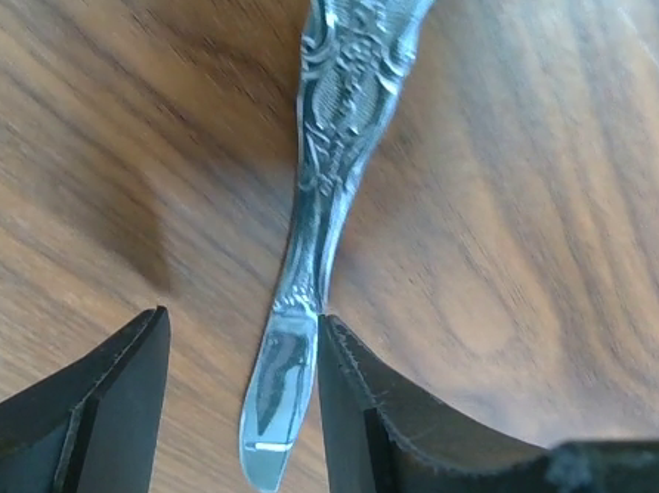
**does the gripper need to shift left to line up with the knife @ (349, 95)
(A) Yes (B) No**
(B)

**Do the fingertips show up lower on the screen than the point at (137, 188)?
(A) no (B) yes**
(B)

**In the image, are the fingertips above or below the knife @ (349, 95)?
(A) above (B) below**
(B)

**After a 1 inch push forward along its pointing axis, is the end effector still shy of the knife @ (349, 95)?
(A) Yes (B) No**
(B)

